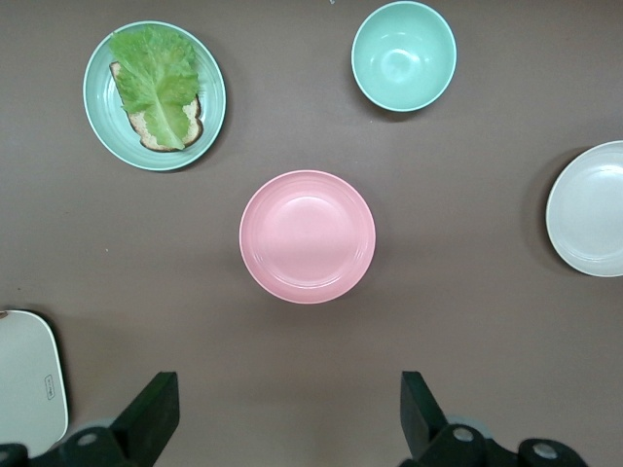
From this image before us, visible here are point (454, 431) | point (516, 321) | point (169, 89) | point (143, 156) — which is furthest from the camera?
point (516, 321)

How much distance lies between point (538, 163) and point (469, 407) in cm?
39.7

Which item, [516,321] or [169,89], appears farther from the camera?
[516,321]

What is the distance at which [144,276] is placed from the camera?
0.59 meters

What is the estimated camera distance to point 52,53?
0.54m

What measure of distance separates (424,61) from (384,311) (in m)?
0.37

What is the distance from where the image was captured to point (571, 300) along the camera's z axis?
0.58m

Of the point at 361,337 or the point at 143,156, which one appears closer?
the point at 143,156

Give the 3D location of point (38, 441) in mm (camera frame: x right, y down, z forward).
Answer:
(-408, 301, 554)

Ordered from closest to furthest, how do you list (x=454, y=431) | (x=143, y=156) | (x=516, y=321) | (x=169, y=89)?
(x=454, y=431)
(x=169, y=89)
(x=143, y=156)
(x=516, y=321)

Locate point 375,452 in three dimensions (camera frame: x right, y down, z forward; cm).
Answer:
(10.2, 36.1, 62.8)

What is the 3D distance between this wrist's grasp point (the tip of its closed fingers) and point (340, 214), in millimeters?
415

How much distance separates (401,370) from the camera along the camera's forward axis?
23.75 inches

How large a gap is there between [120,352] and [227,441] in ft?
0.76

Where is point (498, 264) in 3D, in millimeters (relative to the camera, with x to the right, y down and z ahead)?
(282, 40, 574)

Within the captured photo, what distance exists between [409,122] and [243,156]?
0.25 metres

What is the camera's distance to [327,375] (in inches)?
23.94

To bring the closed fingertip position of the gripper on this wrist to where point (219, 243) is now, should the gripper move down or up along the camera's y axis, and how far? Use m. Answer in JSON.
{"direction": "up", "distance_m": 0.053}

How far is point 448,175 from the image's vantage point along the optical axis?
0.56 meters

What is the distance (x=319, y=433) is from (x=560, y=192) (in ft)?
1.74

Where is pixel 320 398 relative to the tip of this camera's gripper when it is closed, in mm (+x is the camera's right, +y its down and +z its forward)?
(20, 201, 451)

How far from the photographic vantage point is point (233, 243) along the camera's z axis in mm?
579

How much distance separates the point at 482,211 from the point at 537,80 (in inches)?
7.83

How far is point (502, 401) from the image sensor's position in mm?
608

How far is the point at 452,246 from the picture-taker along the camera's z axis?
57.1cm

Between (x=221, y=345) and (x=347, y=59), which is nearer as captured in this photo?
(x=347, y=59)

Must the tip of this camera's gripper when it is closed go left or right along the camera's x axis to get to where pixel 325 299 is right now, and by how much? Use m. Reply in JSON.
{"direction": "right", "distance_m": 0.027}
